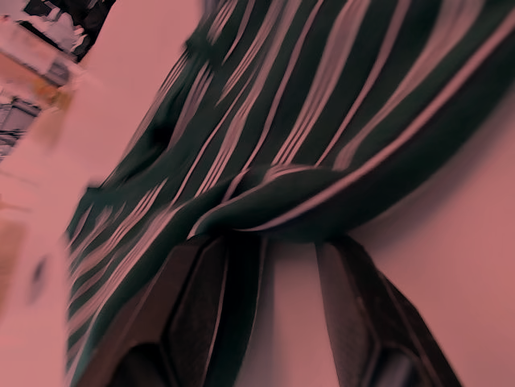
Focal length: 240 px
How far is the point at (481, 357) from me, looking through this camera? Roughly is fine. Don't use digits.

seven centimetres

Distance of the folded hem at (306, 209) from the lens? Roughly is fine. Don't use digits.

eight centimetres

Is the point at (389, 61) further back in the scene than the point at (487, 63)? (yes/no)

yes

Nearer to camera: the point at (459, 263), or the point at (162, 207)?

the point at (459, 263)

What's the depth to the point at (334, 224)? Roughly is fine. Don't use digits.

eight centimetres

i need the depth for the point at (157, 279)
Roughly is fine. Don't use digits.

six centimetres

